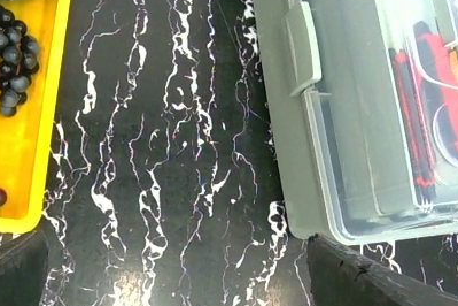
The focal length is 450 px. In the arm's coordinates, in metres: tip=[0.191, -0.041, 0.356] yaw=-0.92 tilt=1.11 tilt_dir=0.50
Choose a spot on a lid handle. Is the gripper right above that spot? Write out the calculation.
Lid handle: at (297, 21)
Going straight down, the gripper lands at: (75, 266)
Offset right in the picture ~ 0.202 m
Offset up in the picture ~ 0.257 m
Picture right, in the arm's axes = (cos(yaw), sin(yaw)) = (cos(-0.92), sin(-0.92)) = (0.606, -0.796)
Picture up, in the arm's axes = (-sin(yaw), cos(yaw)) = (0.796, 0.606)
Move = offset right * picture right + offset up * picture up = 0.202 * (0.606, -0.796) + 0.257 * (0.796, 0.606) = (0.327, -0.005) m
Goal = tip + move = (0.191, -0.041) + (0.327, -0.005) = (0.518, -0.046) m
Length of the move = sqrt(0.327**2 + (-0.005)**2) = 0.327 m
Lined up (within 0.02 m)? 0.327 >= 0.02, so no
